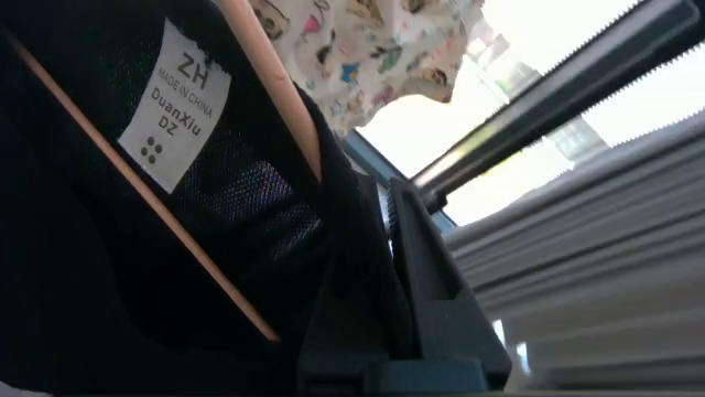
Looking through the camera, the point at column 429, row 176 is about 4.5 ft away.
In this image, the depth of the point at column 337, row 85 is roughly 1.7 ft.
The camera's distance to the point at column 425, row 180 comes out to 4.6 ft.
As the crow flies, the point at column 337, row 85 to the point at column 429, row 176 is 3.0 ft.
